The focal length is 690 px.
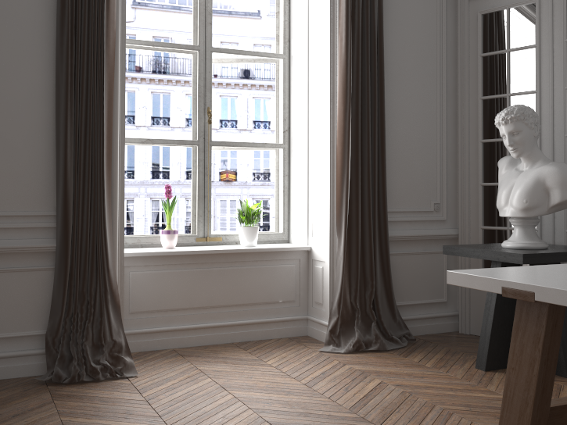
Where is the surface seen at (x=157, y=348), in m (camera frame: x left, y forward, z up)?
(0.88, 4.91, -0.95)

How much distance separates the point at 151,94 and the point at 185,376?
4645 mm

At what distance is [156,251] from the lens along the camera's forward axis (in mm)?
4847

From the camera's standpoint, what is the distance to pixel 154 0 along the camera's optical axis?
317 inches

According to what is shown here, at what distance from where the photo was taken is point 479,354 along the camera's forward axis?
4341 mm

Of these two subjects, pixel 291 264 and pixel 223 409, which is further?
pixel 291 264

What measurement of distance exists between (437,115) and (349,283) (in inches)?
61.0

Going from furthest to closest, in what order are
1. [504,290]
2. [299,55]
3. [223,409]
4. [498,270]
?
[299,55]
[223,409]
[498,270]
[504,290]

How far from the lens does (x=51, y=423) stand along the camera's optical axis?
337 centimetres

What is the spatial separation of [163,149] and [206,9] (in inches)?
120

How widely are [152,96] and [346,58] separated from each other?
12.2ft

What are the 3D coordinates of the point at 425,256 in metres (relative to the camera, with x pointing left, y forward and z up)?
(-1.12, 5.41, -0.35)

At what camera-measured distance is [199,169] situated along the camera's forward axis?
5.33 metres

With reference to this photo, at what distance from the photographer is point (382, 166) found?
508 cm

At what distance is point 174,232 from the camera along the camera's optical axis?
5.05 m

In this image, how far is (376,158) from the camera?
16.5ft

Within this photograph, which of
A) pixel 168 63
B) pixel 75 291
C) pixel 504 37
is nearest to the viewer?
pixel 75 291

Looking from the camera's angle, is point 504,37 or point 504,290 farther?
point 504,37

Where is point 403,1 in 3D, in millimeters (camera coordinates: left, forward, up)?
(-937, 5281, 1641)

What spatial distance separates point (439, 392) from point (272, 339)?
5.59 ft

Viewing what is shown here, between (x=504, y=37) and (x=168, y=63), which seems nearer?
(x=504, y=37)

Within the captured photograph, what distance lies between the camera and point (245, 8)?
839 centimetres

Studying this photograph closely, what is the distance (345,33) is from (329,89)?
417mm
